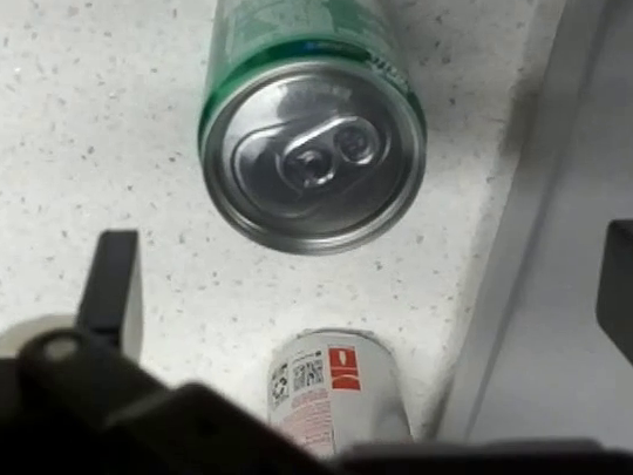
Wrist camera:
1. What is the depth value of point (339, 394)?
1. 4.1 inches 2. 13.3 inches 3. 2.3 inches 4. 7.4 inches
2. 13.3 inches
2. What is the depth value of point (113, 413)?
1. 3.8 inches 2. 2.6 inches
1. 3.8 inches
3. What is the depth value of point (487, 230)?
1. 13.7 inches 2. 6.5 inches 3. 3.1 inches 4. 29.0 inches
1. 13.7 inches
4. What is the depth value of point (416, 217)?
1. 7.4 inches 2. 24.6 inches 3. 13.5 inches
3. 13.5 inches
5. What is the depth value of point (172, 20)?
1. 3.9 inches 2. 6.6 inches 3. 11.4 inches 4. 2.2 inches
3. 11.4 inches
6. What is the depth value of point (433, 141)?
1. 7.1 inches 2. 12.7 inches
2. 12.7 inches
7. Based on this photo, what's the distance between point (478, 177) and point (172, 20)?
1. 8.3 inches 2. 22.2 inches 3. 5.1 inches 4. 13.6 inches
3. 5.1 inches
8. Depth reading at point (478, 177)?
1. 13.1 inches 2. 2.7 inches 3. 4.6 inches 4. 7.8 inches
1. 13.1 inches
